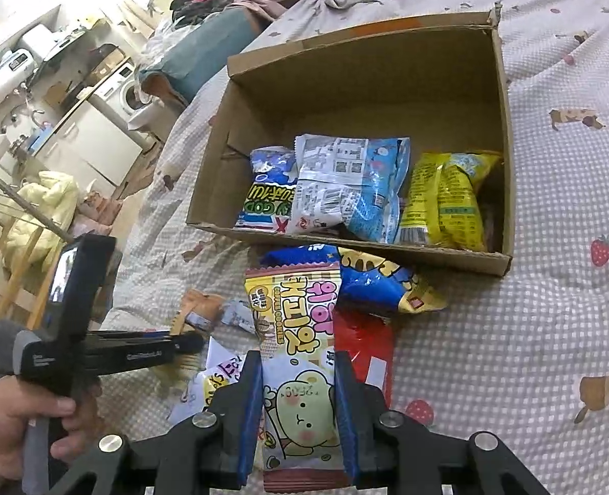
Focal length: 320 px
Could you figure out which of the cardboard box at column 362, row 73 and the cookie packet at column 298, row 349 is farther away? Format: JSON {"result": "cardboard box"}
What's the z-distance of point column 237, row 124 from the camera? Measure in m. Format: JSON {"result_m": 0.337}
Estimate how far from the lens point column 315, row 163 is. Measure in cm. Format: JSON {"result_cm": 27.9}
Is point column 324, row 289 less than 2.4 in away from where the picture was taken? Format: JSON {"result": false}
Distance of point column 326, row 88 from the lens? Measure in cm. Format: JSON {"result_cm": 31.6}
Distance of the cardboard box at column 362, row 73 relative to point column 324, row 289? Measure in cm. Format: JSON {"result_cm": 25.0}
